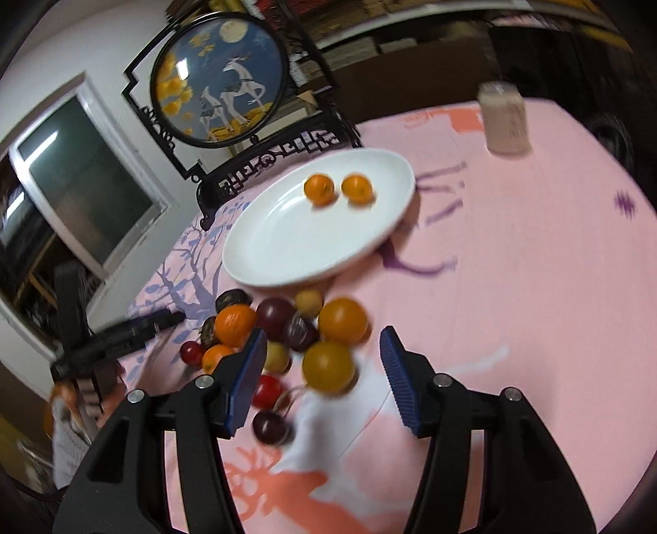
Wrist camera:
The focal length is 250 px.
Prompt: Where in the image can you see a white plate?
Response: (295, 242)

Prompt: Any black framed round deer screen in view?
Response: Yes.

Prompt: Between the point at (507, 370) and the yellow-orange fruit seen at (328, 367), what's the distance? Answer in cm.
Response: Roughly 11.6cm.

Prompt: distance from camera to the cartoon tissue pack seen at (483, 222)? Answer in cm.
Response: No cartoon tissue pack visible.

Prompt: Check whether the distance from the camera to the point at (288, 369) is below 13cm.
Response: No.

